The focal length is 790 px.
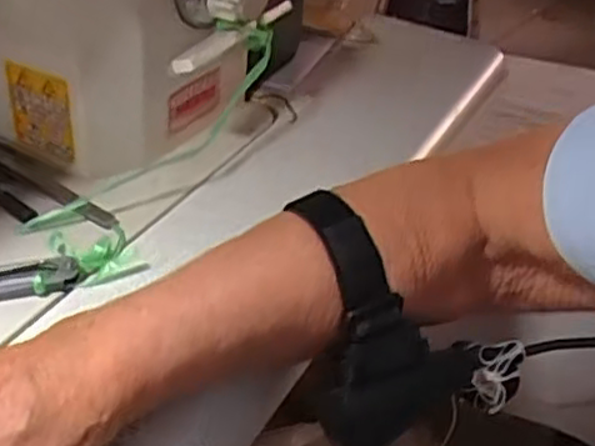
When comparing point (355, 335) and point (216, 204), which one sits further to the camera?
point (216, 204)

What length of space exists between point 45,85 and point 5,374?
0.200m

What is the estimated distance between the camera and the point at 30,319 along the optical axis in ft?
1.226

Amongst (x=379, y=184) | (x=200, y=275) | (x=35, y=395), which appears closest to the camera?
(x=35, y=395)

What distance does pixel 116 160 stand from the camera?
0.455m

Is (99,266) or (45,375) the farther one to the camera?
(99,266)

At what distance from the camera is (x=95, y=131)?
0.442 meters

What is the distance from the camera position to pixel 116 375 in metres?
0.285

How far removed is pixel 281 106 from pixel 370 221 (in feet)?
0.705

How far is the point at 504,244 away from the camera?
34.5 centimetres

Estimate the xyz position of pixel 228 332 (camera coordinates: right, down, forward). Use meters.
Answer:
(-0.027, 0.043, 0.308)

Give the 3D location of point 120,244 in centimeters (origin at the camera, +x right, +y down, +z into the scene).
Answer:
(-9.2, 1.1, 41.2)

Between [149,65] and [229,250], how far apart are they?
152mm

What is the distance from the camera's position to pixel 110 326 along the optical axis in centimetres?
29.3

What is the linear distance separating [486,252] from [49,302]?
0.207 meters

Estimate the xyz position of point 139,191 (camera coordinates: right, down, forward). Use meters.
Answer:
(-0.088, -0.017, 0.443)

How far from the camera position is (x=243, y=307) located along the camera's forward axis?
0.311 metres

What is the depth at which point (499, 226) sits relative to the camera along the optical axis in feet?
1.110

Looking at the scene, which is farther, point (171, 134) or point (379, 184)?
point (171, 134)

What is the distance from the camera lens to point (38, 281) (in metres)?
0.372

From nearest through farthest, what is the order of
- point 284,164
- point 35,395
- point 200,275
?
point 35,395 → point 200,275 → point 284,164

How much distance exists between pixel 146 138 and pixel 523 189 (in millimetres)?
221

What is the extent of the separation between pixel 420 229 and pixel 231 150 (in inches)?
7.18
